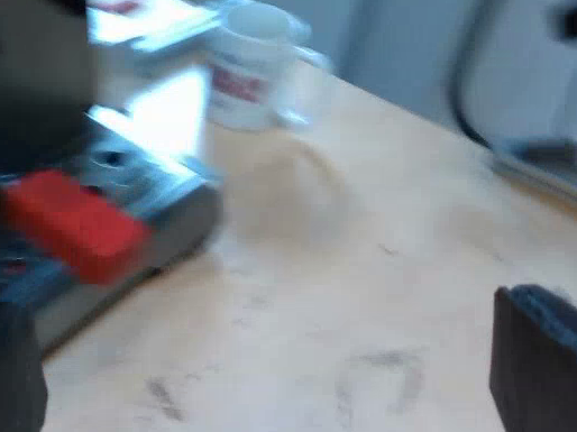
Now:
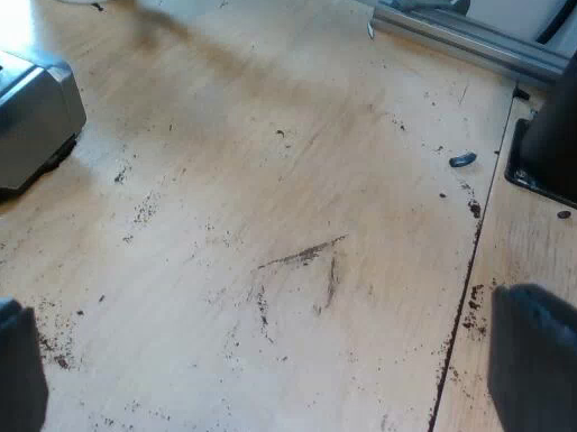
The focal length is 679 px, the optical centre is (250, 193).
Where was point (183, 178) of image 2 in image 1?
[294, 279]
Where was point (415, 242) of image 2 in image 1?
hidden
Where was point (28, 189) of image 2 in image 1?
[169, 269]
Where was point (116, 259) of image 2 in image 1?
[228, 336]
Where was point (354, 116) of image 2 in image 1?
[458, 245]
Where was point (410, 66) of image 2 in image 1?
[522, 208]
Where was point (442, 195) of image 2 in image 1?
hidden
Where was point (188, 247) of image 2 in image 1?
[288, 336]
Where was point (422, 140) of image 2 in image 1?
[521, 276]
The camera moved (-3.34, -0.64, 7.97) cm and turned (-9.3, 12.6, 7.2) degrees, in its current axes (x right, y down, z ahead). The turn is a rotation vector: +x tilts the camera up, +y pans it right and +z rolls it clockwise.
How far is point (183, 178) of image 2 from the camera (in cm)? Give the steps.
In image 1: (294, 279)
Lens distortion: small
Corrected for the turn = (294, 279) rotated by (9.3, -12.6, -7.2) degrees = (148, 172)
Shift in x = 148 - 183 = -35 px
Pixels from centre = 148 - 250 = -102 px
Depth = (focal length · move right - pixels from centre · move ahead) / shift = (679 · (-3.34) - (-102) · 7.97) / (-35) = (-2267.86 - (-812.94)) / (-35) = -1454.92 / (-35) = 41.6 cm
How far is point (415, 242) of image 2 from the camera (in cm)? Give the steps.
In image 1: hidden, so can't triangulate
Depth by eye ≈ 41.9 cm
